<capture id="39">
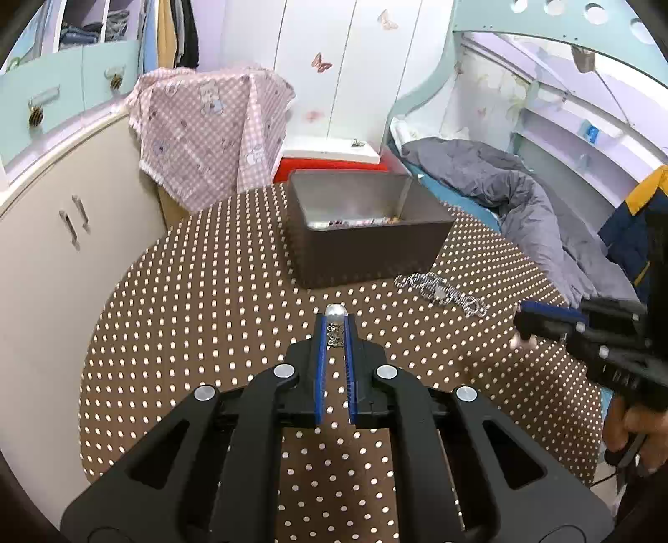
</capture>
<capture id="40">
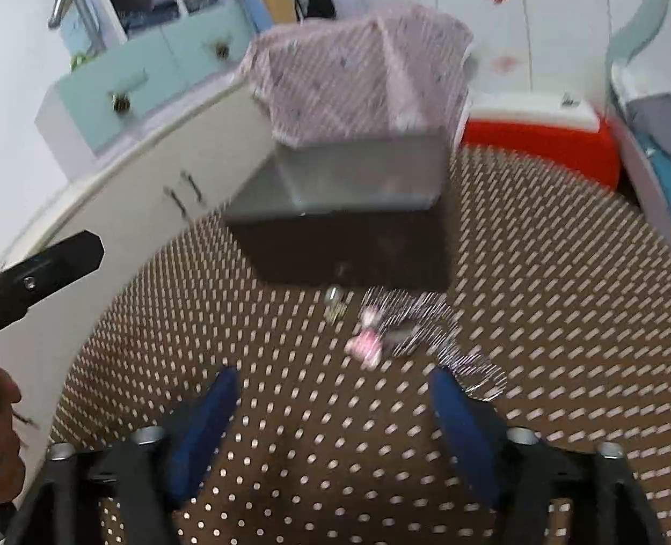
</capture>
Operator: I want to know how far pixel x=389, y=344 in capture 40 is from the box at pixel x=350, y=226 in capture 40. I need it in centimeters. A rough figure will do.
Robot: 7 centimetres
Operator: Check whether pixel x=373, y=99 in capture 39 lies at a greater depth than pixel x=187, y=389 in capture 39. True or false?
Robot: true
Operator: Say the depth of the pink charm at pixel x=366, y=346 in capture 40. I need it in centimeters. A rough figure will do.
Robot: 18 centimetres
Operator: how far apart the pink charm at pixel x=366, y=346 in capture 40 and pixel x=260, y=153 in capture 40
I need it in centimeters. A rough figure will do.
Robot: 98 centimetres
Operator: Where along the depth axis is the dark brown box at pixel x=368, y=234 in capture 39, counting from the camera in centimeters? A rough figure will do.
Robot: 20 centimetres
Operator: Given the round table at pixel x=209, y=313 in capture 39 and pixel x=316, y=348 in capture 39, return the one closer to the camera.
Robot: pixel x=316, y=348 in capture 39
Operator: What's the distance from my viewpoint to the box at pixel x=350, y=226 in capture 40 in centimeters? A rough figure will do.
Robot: 18 centimetres
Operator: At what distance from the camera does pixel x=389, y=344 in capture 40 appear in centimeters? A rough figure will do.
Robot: 18 centimetres
